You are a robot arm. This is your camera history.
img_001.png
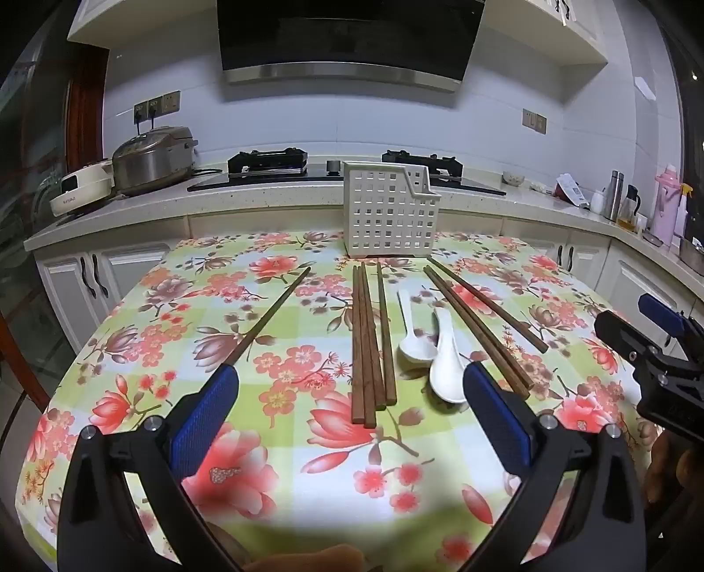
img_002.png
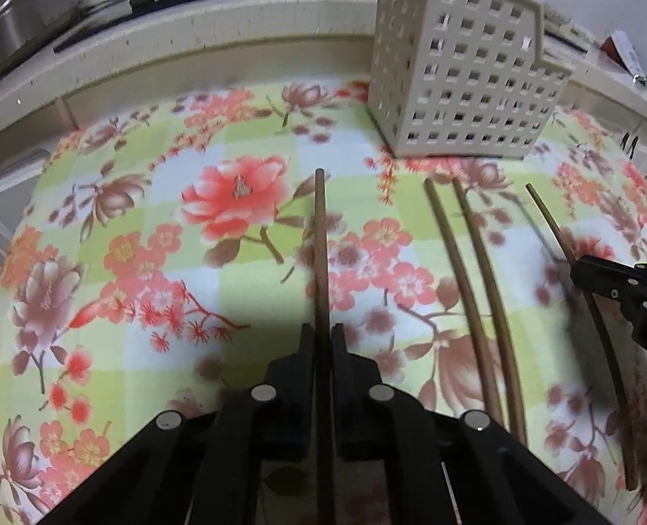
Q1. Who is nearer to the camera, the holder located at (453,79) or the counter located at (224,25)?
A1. The holder

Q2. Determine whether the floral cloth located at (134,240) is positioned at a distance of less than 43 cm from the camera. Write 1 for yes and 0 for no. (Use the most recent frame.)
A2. 1

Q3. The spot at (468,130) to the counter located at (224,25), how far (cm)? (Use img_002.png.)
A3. 22.5 cm

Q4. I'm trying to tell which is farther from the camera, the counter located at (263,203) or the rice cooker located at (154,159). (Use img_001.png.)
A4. The rice cooker

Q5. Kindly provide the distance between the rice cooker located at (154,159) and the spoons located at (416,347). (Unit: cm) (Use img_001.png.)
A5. 87.0 cm

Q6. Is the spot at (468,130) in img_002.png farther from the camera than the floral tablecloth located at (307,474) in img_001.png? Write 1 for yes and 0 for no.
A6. 1

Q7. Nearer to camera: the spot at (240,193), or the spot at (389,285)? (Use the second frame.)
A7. The spot at (389,285)

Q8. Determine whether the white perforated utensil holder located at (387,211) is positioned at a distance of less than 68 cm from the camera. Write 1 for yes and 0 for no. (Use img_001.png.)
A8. 1

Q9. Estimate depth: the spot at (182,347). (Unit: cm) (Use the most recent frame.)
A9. 14.3 cm

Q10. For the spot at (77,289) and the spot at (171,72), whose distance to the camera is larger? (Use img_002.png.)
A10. The spot at (171,72)

